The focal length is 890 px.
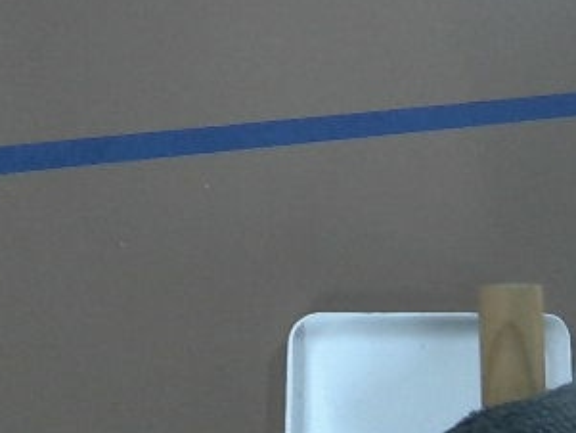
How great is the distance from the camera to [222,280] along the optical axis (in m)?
0.32

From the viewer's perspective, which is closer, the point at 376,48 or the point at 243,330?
the point at 243,330

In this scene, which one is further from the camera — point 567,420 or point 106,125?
point 106,125

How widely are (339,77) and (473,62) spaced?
0.181ft

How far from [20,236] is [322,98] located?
11.7 cm

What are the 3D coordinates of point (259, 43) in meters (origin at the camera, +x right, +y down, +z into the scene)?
(-0.011, -0.065, 0.337)

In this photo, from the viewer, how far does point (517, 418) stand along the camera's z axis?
18.6 centimetres

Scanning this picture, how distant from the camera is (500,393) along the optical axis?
0.20 metres

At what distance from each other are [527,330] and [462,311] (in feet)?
0.45

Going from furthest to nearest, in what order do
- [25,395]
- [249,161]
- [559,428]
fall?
[249,161]
[25,395]
[559,428]

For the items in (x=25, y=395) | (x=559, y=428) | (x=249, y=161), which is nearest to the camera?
(x=559, y=428)

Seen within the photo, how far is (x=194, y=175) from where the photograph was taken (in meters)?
0.33

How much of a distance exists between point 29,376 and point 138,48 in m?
0.12

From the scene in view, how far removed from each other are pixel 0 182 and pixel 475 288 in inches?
6.81

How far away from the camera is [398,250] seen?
33.1 centimetres

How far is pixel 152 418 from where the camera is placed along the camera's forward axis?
1.025 feet

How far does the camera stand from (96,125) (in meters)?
0.33

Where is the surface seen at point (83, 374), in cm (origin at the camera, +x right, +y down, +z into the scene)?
(-6.8, 5.3, 31.2)

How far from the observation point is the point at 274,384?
0.32 m

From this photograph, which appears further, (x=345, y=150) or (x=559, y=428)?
(x=345, y=150)

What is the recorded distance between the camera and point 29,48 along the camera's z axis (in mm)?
327

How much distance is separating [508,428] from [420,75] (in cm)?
18.6

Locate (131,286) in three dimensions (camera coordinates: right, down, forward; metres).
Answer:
(-0.054, 0.024, 0.318)
